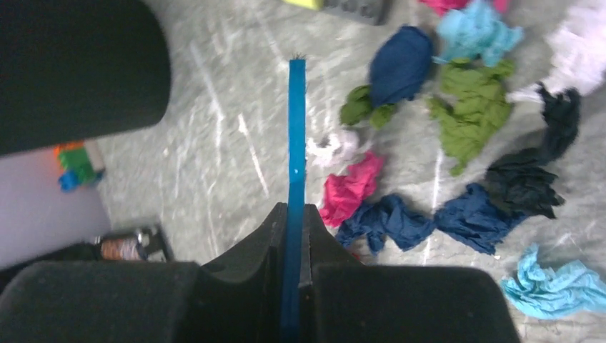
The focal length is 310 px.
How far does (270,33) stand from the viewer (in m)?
0.297

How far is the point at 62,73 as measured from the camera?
304mm

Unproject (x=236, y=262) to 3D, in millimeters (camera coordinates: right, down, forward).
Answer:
(-18, 23, 77)

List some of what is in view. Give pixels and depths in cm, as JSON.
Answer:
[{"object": "scraps", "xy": [467, 114], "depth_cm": 20.4}]

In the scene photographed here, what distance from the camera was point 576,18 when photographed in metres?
0.171

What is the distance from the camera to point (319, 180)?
0.304 m

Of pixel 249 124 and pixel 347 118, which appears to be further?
pixel 249 124

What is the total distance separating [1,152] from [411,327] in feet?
1.397

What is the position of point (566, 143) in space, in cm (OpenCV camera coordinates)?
(13.3, -1.3, 15.8)

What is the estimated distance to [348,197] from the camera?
0.248 m

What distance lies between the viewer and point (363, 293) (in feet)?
0.107

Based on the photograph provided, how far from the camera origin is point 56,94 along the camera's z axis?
1.004ft

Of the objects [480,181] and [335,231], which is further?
[335,231]

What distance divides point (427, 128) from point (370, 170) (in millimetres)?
53

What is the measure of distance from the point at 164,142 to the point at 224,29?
0.679 ft

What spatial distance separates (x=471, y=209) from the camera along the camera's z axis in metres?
0.207

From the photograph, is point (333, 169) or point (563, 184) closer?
point (563, 184)

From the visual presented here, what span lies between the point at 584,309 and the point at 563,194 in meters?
0.077
